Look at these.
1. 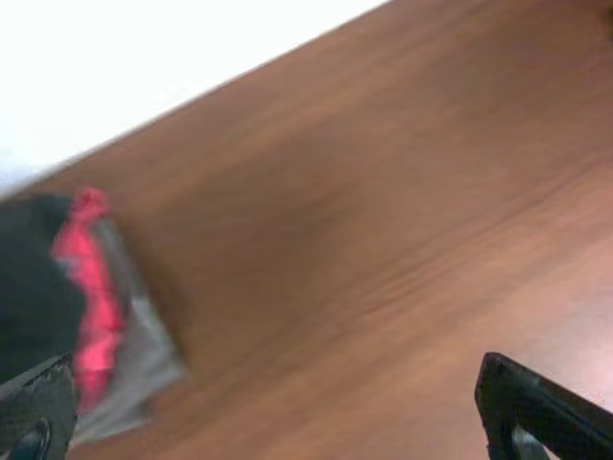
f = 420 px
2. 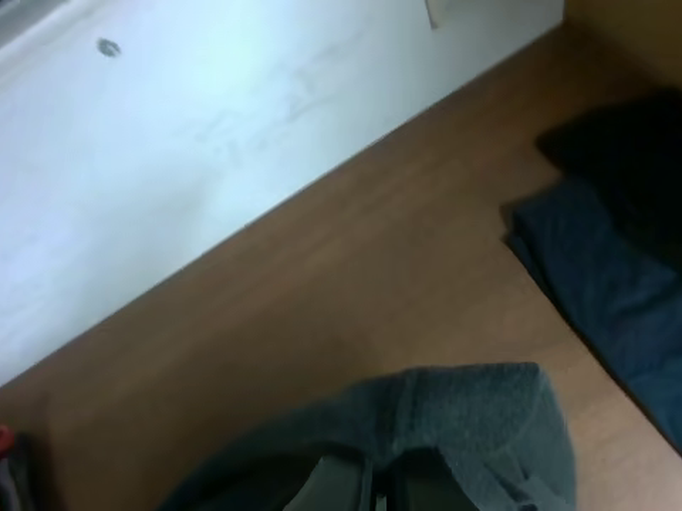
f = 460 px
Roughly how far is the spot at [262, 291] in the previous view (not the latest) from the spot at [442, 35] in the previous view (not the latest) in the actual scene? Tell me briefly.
About 19.0 in.
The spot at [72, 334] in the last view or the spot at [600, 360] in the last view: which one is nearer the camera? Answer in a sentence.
The nearer one is the spot at [600, 360] in the last view.
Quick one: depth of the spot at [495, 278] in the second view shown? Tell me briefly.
22.8 in.
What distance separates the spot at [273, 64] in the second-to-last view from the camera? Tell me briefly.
Around 25.3 in.
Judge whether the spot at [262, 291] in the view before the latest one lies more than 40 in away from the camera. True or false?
False
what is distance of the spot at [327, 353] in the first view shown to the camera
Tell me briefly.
Depth: 17.9 in.
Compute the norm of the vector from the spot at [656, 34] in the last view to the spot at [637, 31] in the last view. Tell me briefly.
Around 1.4 in.
